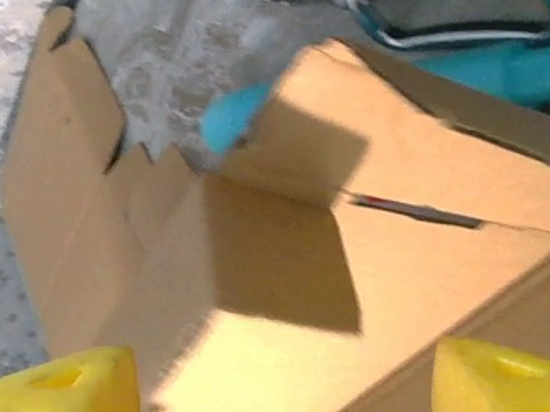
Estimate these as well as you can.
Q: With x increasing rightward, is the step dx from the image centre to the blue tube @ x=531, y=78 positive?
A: yes
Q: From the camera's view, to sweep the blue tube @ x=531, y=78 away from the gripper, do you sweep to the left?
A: no
